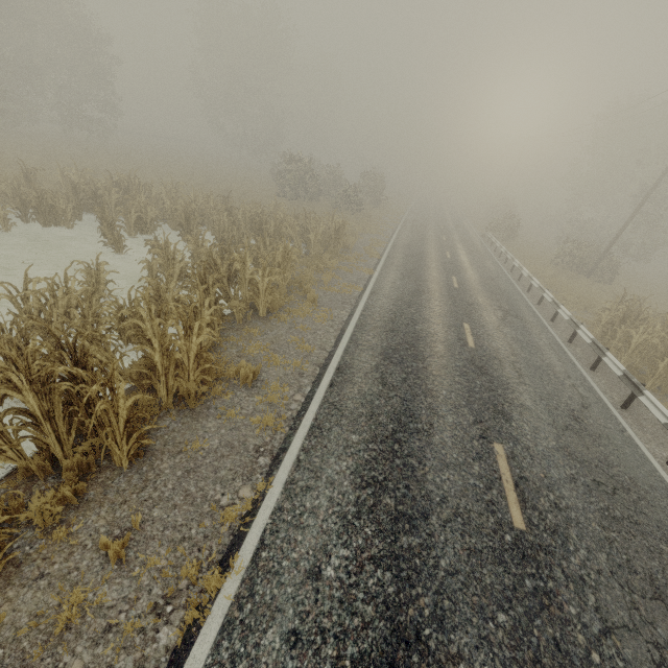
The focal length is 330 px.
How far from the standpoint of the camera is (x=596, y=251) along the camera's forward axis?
26219mm

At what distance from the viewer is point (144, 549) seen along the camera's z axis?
4.05 m

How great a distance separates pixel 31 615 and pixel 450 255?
2185 centimetres

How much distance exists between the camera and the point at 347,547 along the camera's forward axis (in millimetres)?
4316

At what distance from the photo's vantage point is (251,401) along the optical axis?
6625 millimetres

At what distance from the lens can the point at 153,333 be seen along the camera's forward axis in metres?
6.38

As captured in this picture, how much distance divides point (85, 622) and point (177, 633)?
0.96 meters

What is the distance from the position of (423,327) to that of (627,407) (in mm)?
5844

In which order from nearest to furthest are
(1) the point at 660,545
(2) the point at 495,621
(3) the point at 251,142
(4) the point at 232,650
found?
(4) the point at 232,650 < (2) the point at 495,621 < (1) the point at 660,545 < (3) the point at 251,142

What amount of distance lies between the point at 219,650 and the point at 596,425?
8.71m

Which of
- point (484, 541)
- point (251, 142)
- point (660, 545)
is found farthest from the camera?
point (251, 142)

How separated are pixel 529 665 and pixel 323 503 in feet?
9.16

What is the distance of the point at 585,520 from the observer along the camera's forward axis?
5.37 m

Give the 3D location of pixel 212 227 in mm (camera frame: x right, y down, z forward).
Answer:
(-5478, -4820, 15047)

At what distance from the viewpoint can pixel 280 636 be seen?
11.3 feet

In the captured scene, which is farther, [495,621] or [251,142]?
[251,142]

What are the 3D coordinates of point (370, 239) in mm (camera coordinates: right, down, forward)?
(2303, -6041, 21359)

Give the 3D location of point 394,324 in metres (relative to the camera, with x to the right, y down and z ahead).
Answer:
(1.90, -0.31, 10.55)

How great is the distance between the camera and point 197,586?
12.5 feet

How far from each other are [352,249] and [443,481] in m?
14.8

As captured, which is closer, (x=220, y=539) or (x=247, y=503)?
(x=220, y=539)

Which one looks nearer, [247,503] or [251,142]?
[247,503]

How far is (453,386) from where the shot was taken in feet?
26.2
